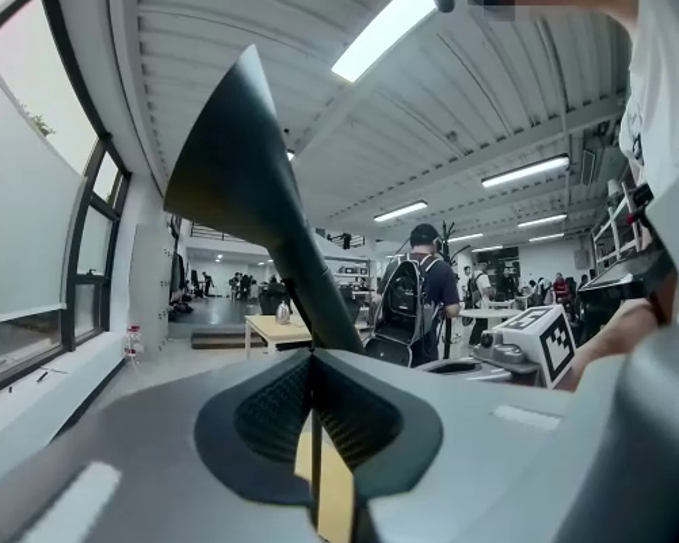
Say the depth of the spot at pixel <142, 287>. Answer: Estimated at 1904 millimeters.
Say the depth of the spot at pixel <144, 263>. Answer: Estimated at 1923 millimeters.
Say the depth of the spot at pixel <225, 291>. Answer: Estimated at 4818 millimeters.
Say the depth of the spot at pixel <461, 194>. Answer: Estimated at 3604 millimeters.
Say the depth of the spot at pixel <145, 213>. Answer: Estimated at 2125 millimeters.
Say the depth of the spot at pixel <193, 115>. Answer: Estimated at 1444 millimeters.
